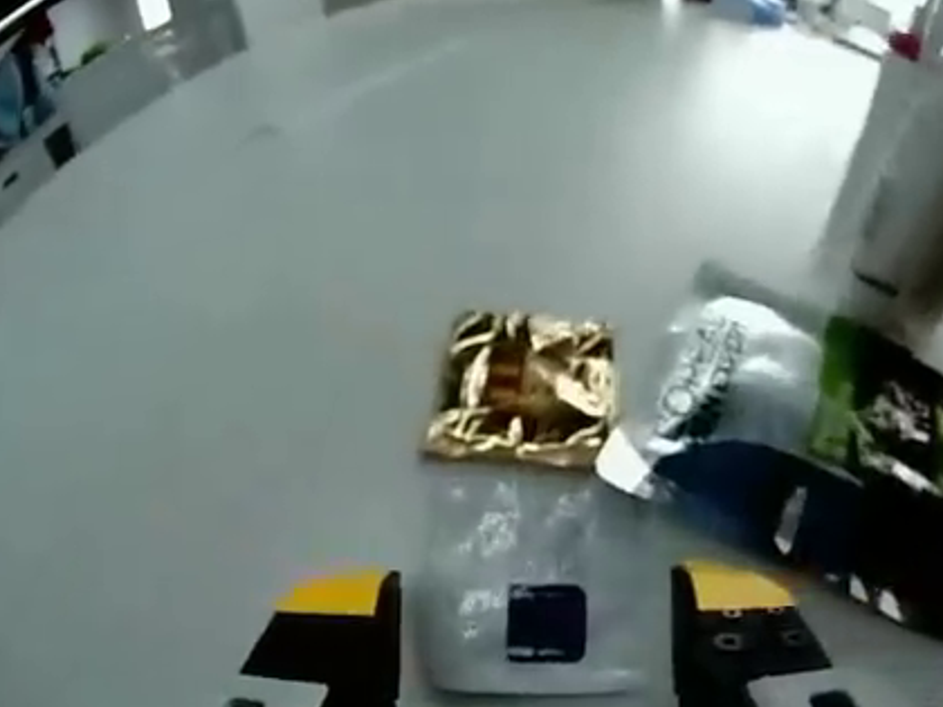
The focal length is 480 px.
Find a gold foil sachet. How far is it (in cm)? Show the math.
Location: (526, 382)
Opposite edges: (440, 382), (613, 395)
Size in the image = √((613 − 440)² + (395 − 382)²) = 173 px
Real size ≈ 6.1 cm
Distance = focal length × real size ÷ size in the image = 480 × 6.1 ÷ 173 = 16.9 cm
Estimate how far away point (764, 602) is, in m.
0.081
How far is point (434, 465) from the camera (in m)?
0.150
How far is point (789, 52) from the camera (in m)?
0.503
